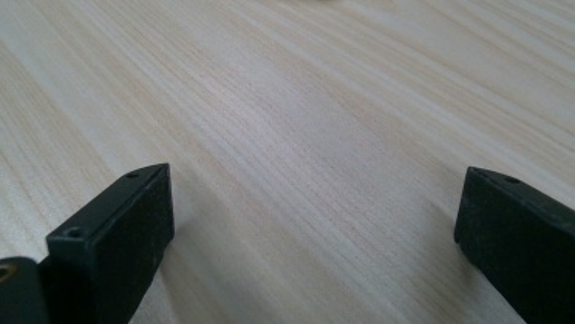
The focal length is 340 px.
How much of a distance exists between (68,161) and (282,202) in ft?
0.247

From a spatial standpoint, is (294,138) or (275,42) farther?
(275,42)

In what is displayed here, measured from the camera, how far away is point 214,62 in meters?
0.135

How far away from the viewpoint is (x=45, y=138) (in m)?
0.118

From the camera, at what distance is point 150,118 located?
0.122 metres

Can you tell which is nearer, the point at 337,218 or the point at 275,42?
the point at 337,218

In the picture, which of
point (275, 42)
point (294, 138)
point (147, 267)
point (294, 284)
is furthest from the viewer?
point (275, 42)

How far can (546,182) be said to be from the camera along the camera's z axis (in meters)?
0.114

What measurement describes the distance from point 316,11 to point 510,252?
0.121 m

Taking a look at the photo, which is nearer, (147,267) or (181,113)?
(147,267)

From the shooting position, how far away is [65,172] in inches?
4.41

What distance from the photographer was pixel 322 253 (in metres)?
0.102

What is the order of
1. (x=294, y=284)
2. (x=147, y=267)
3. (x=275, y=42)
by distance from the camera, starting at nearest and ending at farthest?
(x=147, y=267)
(x=294, y=284)
(x=275, y=42)

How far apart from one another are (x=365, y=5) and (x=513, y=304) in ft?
0.427

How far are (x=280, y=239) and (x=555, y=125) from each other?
0.110 meters

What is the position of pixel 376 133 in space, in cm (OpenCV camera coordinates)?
(3.2, -1.0, 12.1)

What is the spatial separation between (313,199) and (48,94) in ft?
0.358

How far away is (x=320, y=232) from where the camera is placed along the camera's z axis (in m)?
0.105

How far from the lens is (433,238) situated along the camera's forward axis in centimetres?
10.4

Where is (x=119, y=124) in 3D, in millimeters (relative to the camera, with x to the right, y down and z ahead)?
(-61, -14, 121)

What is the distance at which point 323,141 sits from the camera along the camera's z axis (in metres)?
0.119

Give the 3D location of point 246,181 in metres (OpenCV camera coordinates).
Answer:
(-0.014, 0.006, 0.112)

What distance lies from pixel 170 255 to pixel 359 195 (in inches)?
2.43
